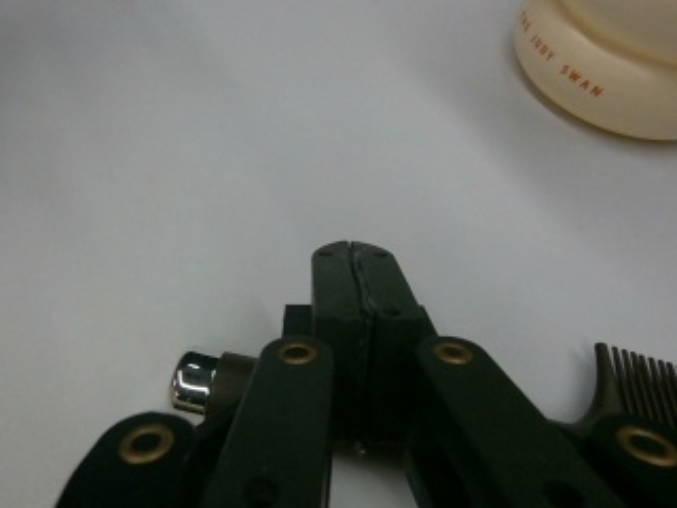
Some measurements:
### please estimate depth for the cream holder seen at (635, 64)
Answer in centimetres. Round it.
17 centimeters.

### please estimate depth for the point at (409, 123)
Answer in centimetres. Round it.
19 centimeters.

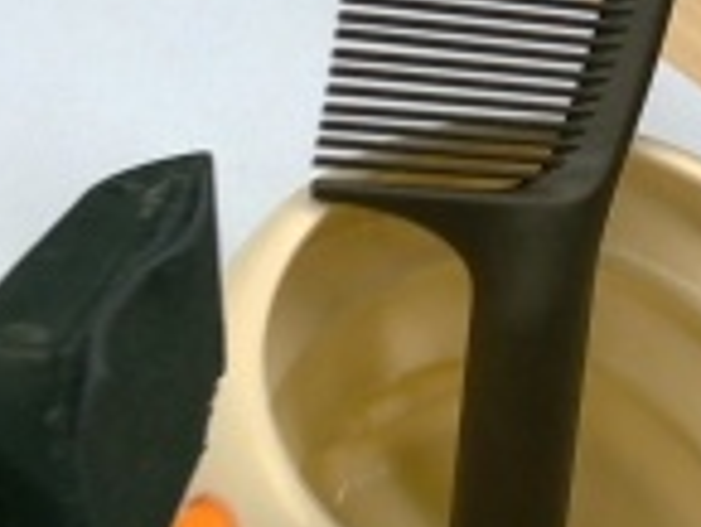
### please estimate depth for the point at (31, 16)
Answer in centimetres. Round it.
35 centimeters.

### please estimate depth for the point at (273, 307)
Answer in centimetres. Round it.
15 centimeters.

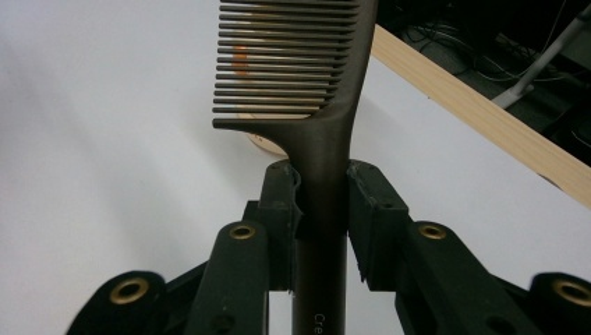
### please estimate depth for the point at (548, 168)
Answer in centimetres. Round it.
33 centimeters.

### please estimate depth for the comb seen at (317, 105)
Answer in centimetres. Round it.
10 centimeters.

